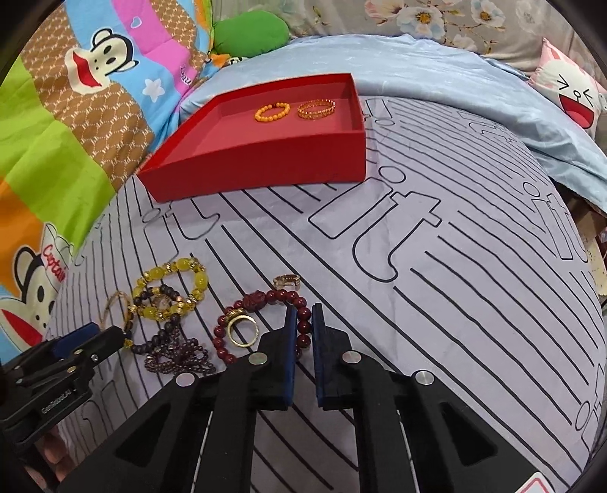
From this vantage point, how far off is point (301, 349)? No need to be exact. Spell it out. Thirteen centimetres.
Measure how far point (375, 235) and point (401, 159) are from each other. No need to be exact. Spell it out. Ten centimetres.
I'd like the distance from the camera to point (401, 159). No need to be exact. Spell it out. Twenty-one centimetres.
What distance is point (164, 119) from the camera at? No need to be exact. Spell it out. Thirty-eight centimetres.
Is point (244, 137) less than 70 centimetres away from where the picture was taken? Yes.
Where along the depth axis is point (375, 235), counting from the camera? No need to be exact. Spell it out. Sixteen centimetres.
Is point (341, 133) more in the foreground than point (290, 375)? No.
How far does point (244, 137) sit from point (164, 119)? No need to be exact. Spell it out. Twenty-seven centimetres.
